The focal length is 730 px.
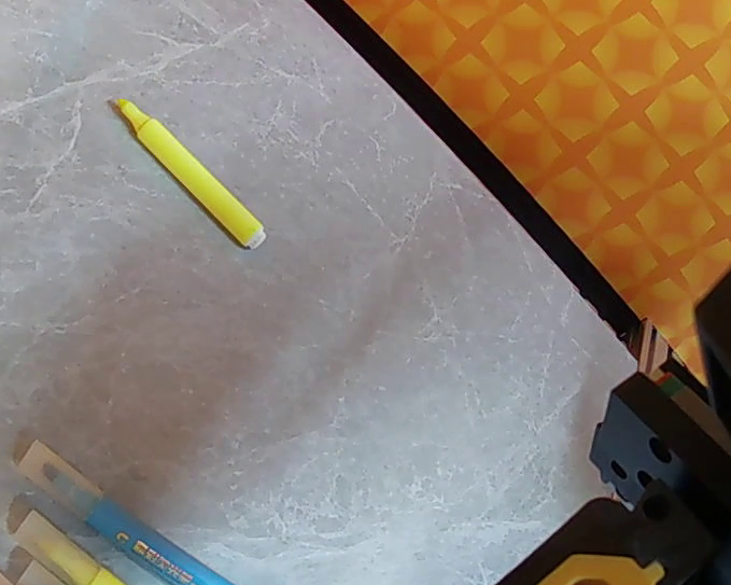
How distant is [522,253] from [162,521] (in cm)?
41.6

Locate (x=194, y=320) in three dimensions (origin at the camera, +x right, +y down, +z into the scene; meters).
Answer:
(-0.087, 0.014, 0.363)

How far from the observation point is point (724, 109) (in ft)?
1.941

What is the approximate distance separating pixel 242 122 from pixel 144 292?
0.166 metres

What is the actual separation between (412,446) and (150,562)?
185mm

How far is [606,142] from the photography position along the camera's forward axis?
0.656 meters

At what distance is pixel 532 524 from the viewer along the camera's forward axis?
17.33 inches

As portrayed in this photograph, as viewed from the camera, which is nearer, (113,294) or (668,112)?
(113,294)

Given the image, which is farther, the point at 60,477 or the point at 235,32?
the point at 235,32

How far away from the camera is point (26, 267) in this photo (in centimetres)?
31.3

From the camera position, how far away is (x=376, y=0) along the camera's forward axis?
0.680m

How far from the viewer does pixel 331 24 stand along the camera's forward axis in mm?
643

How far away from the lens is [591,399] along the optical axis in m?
0.570

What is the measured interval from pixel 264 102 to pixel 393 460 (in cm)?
26.4

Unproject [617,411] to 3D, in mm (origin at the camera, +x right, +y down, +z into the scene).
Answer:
(57, 27, 157)

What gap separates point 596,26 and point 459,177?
19.4 centimetres

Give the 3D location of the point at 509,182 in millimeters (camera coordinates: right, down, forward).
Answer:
(140, -108, 697)

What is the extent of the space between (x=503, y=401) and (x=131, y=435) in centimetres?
27.1

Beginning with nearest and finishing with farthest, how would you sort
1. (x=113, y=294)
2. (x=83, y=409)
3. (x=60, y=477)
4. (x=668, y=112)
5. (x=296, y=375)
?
1. (x=60, y=477)
2. (x=83, y=409)
3. (x=113, y=294)
4. (x=296, y=375)
5. (x=668, y=112)

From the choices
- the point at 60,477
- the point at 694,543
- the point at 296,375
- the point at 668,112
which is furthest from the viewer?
the point at 668,112

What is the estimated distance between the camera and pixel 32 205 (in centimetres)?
33.2

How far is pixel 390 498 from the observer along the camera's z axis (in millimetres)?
380
